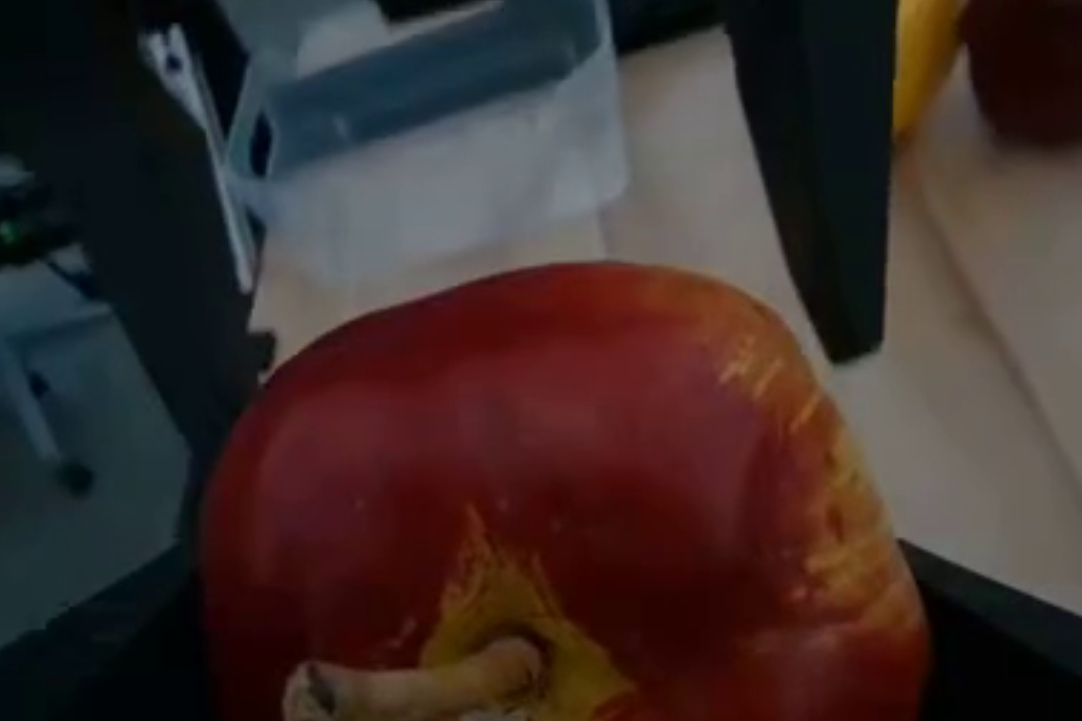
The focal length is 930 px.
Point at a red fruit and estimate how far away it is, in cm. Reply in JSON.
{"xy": [545, 513], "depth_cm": 7.7}
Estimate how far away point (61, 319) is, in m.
2.070
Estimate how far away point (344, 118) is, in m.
0.576
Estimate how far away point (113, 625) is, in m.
0.080
